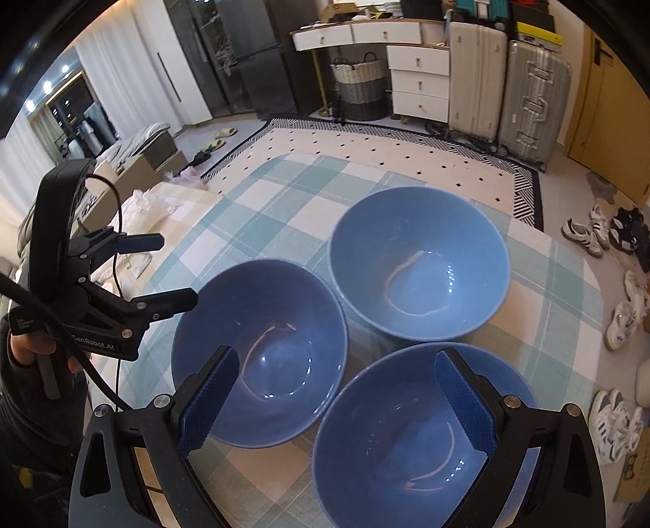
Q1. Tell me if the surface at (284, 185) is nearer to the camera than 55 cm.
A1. yes

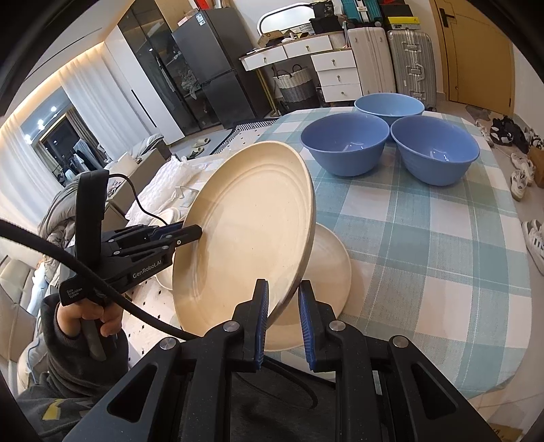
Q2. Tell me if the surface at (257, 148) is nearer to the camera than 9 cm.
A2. no

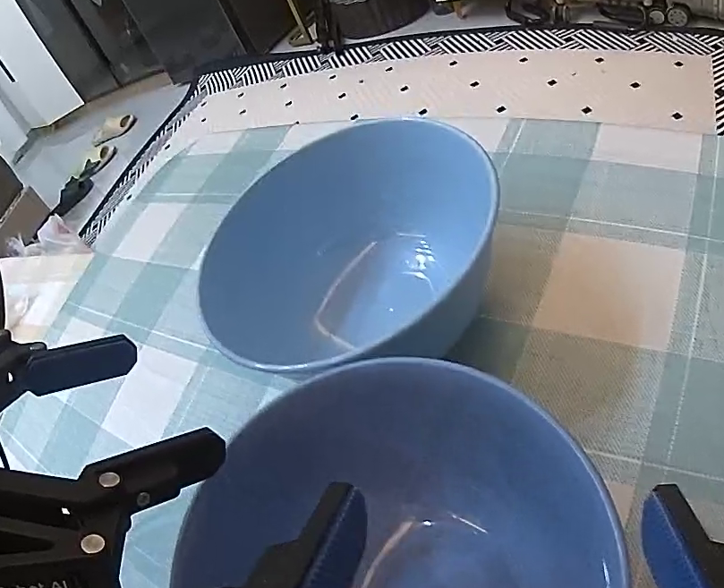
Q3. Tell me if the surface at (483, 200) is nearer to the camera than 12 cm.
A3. no

